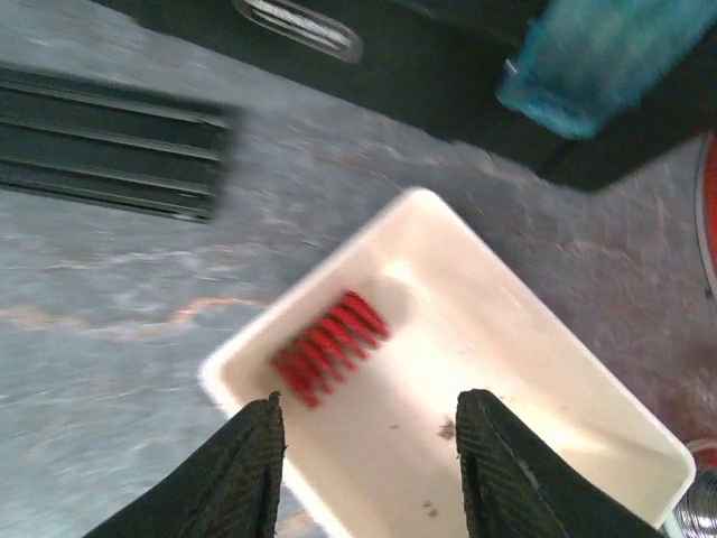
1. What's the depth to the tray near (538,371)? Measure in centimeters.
Roughly 20.0 centimeters
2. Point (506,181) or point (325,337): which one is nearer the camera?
Point (325,337)
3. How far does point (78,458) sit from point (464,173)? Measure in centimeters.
Roughly 24.5 centimeters
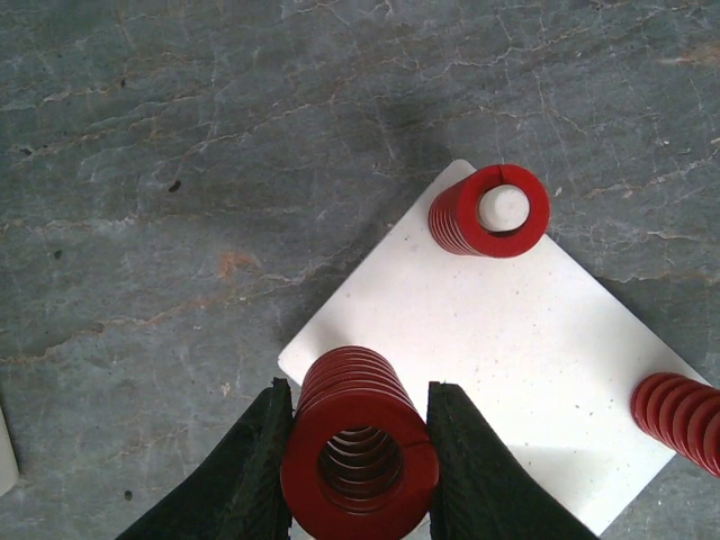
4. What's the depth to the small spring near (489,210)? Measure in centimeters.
Roughly 13.2 centimeters
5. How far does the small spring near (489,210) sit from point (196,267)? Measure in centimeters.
Roughly 13.8 centimeters
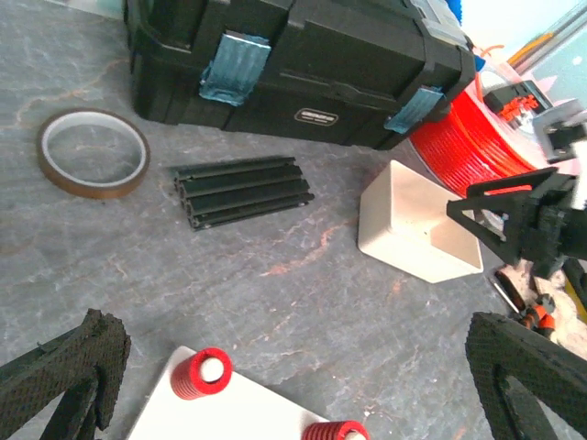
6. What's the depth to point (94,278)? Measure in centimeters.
Roughly 28.9 centimeters
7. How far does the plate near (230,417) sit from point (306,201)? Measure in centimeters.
Roughly 24.0 centimeters
